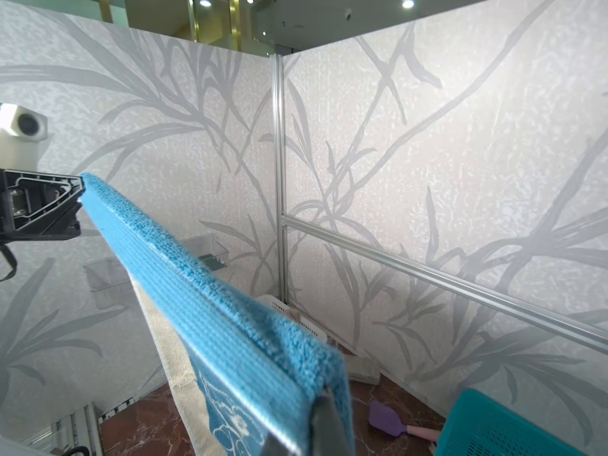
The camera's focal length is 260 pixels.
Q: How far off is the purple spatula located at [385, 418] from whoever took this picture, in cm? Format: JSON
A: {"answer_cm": 70.8}
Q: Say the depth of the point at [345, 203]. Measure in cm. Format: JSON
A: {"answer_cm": 86.2}
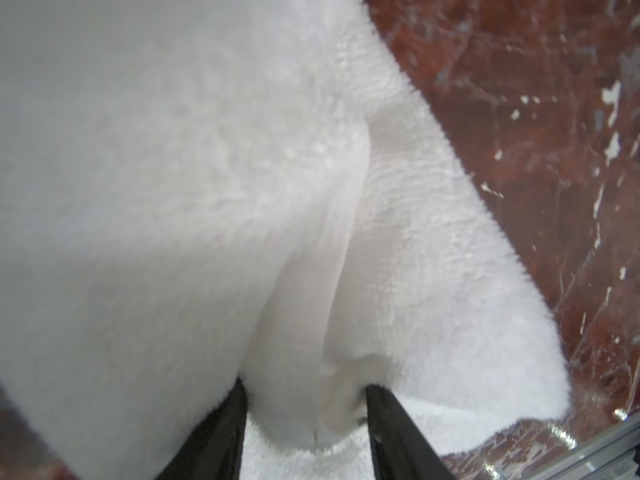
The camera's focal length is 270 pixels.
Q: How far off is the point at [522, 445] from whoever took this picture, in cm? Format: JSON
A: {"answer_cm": 19.5}
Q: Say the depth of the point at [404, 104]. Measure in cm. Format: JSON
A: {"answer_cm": 9.0}
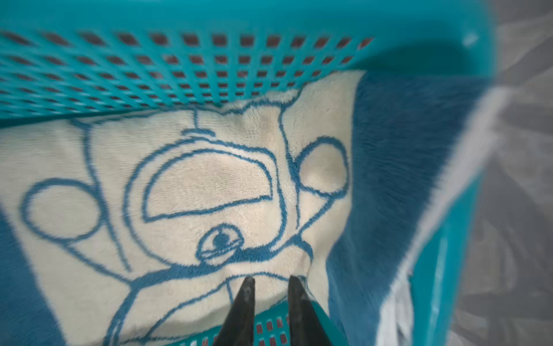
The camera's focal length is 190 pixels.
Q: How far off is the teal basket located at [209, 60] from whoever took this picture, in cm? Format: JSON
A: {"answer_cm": 8.4}
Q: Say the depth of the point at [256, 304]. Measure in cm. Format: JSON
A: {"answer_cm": 17.2}
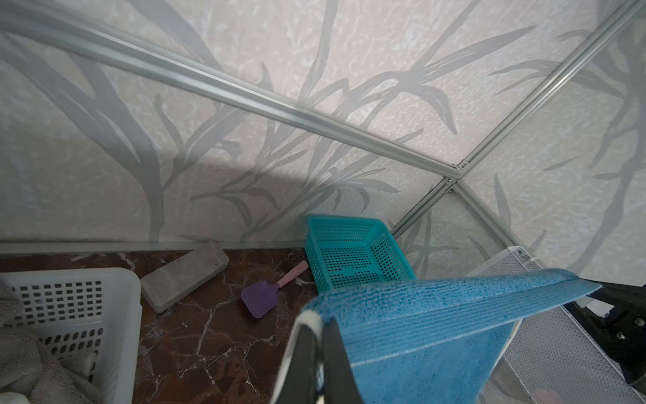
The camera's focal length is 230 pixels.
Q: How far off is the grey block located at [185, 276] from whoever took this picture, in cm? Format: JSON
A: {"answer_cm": 47.0}
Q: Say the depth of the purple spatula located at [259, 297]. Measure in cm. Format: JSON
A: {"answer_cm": 53.7}
